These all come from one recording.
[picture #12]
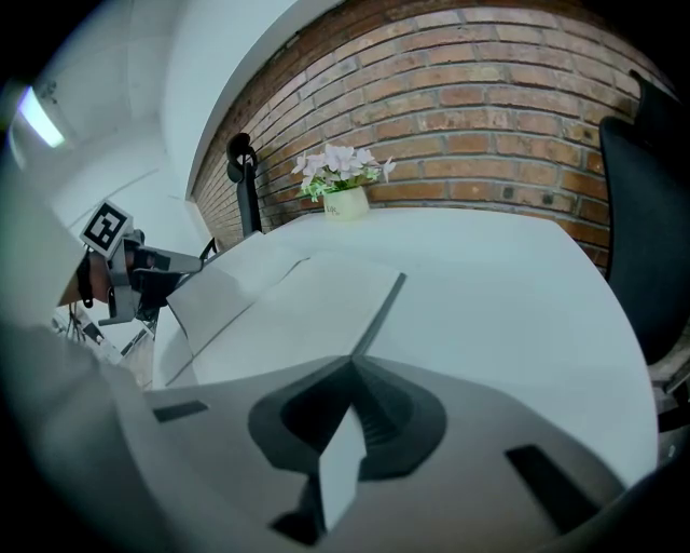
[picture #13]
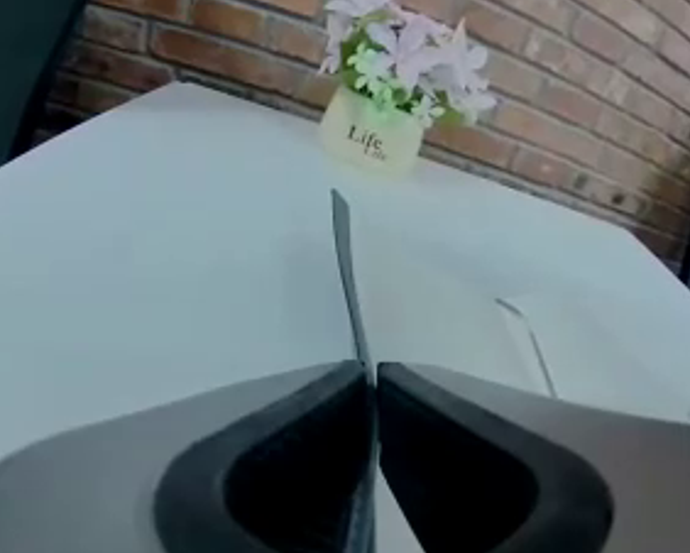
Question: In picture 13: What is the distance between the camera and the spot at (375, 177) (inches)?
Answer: 15.6 in.

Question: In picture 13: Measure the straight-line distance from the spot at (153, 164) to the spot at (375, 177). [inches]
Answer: 9.0 in.

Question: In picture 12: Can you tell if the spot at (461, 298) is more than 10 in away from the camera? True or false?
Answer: False.

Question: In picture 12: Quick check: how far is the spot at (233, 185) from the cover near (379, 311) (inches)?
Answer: 55.1 in.

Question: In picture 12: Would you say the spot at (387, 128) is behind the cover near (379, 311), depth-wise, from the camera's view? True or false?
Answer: True.

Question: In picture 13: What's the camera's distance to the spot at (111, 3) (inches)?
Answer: 15.9 in.

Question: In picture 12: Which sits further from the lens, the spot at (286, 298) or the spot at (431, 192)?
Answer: The spot at (431, 192).

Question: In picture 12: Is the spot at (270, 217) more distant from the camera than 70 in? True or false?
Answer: False.

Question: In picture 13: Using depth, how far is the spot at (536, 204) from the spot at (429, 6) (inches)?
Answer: 13.6 in.

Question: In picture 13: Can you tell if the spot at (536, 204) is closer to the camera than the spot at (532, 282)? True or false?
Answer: False.

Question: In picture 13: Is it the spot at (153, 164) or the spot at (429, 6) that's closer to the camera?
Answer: The spot at (153, 164).

